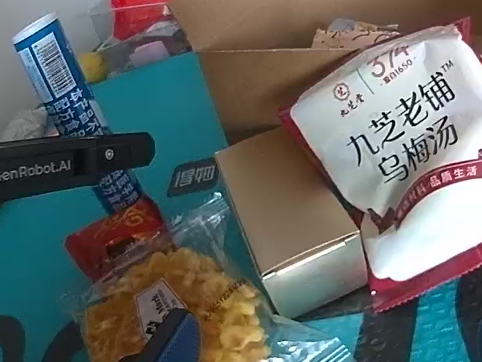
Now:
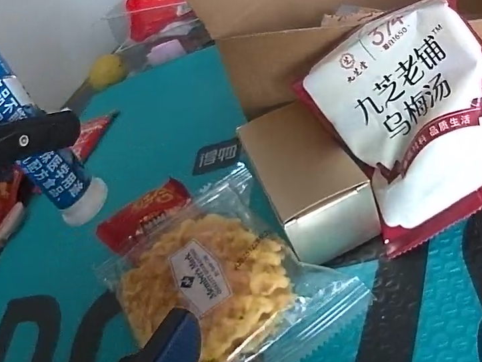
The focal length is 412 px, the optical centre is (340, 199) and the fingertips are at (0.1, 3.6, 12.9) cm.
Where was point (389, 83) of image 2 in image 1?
[387, 122]
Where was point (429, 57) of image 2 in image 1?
[435, 97]
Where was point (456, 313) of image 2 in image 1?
out of view
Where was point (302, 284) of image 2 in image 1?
[277, 342]
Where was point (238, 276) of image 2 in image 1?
[207, 327]
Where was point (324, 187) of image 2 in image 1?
[307, 232]
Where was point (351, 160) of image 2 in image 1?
[338, 203]
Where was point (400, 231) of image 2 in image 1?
[389, 284]
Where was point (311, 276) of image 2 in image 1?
[287, 332]
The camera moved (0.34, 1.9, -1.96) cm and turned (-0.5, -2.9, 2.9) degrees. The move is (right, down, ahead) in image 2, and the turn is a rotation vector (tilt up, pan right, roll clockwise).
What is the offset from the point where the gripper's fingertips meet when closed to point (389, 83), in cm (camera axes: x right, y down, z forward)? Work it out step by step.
Same point in image 1: (387, 122)
Lens distortion: small
With the camera's turn undone = (387, 122) rotated by (0.5, 2.9, -2.9) degrees = (404, 115)
Parallax in y = 115 − 83 = 32 px
Pixels from centre = 115 − 199 = -84 px
Depth = (focal length × move down − pixels from centre × move ahead) / parallax = (412 × 1.9 − (-84) × (-1.96)) / 32 = (782.8 − 164.64) / 32 = 618.16 / 32 = 19.3 cm
Right of the camera ≈ 2.4 cm
Down from the camera ≈ -5.6 cm
From the fingertips = (right, down, depth) − fingertips = (2.4, -5.6, 19.3) − (0.1, 3.6, 12.9) = (2.3, -9.2, 6.4) cm
If I closed now, would that point be between the fingertips? no
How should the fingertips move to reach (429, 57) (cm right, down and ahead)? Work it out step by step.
Same point in image 1: (435, 97)
Lens distortion: too large to triangulate
Depth ≈ 17.2 cm
Right of the camera ≈ 3.9 cm
Down from the camera ≈ -6.3 cm
From the fingertips = (right, down, depth) − fingertips = (3.9, -6.3, 17.2) − (0.1, 3.6, 12.9) = (3.8, -9.9, 4.3) cm
If I closed now, would that point be between the fingertips? no
